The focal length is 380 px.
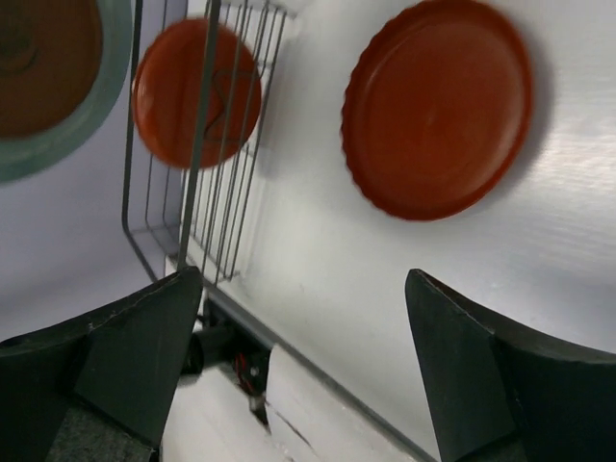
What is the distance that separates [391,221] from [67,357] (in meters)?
0.30

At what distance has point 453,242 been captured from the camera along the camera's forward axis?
304 mm

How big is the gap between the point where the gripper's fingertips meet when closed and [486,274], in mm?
192

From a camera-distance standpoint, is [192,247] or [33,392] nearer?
[33,392]

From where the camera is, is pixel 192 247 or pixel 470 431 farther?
pixel 192 247

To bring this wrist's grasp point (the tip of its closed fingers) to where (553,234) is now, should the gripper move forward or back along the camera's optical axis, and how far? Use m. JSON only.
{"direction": "forward", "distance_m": 0.100}

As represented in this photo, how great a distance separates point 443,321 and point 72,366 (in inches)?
3.49

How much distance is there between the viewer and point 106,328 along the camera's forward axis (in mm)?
85

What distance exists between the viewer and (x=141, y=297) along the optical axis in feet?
0.35

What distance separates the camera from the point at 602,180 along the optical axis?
0.23m

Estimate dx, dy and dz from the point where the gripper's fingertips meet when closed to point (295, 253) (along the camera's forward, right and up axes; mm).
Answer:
(316, -19, -12)

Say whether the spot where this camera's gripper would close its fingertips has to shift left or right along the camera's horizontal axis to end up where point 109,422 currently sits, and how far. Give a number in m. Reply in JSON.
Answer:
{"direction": "left", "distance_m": 0.041}

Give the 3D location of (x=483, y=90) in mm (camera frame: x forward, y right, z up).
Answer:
(275, 123, 101)

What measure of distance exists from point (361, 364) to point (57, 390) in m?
0.36

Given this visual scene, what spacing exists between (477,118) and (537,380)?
0.26 metres

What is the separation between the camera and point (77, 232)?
676 millimetres

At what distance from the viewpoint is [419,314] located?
5.14 inches

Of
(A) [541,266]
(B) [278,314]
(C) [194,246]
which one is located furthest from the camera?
(C) [194,246]

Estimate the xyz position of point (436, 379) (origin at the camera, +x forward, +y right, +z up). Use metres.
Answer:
(0.111, 0.035, -0.045)

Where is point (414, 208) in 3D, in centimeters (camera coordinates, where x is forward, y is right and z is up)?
(32.2, 8.3, 1.7)

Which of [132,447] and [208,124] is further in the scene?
[208,124]

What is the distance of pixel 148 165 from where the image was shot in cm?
72.7

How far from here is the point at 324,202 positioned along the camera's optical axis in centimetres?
41.9

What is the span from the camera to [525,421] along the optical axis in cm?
6.5

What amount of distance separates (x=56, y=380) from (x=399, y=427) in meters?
0.36

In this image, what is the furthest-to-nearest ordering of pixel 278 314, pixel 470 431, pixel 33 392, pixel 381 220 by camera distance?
pixel 278 314
pixel 381 220
pixel 470 431
pixel 33 392

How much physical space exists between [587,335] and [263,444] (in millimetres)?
482
